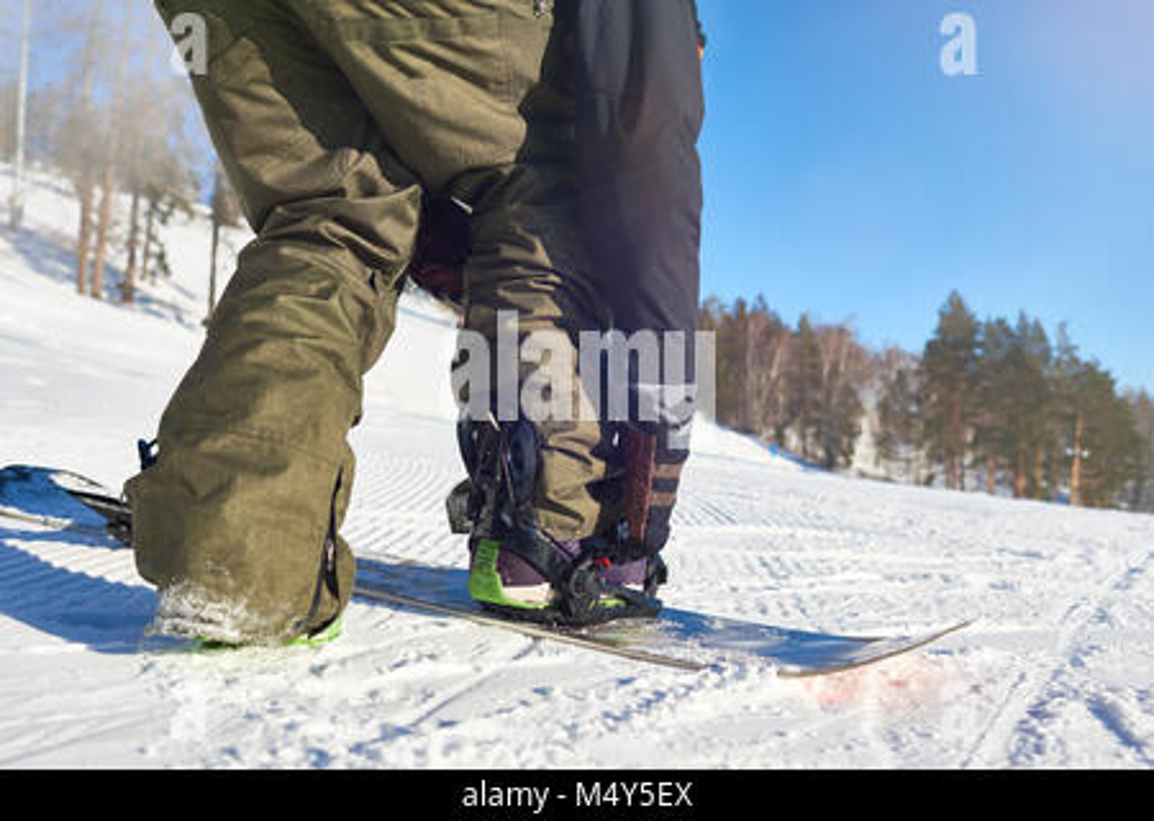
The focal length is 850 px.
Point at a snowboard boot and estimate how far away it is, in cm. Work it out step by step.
Position in the image: (565, 593)
Endpoints: (470, 578), (655, 593)
Span in pixels = √((655 - 470)² + (593 - 578)²) = 186 px
Physical span ≈ 26.8 cm
Depth = focal length · physical span / span in pixels = 850 · 26.8 / 186 = 122.5 cm
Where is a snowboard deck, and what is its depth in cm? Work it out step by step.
Position in the image: (644, 632)
Endpoints: (357, 586), (962, 627)
Span in pixels = √((962 - 357)² + (627 - 586)²) = 606 px
Physical span ≈ 84.9 cm
Depth = focal length · physical span / span in pixels = 850 · 84.9 / 606 = 119.1 cm
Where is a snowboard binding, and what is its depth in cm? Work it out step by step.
Position in the image: (534, 547)
Endpoints: (457, 429), (614, 619)
Span in pixels = √((614 - 457)² + (619 - 429)²) = 246 px
Physical span ≈ 35.3 cm
Depth = focal length · physical span / span in pixels = 850 · 35.3 / 246 = 122.0 cm
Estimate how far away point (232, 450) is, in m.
0.984
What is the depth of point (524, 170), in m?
1.271
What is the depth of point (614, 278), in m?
1.264
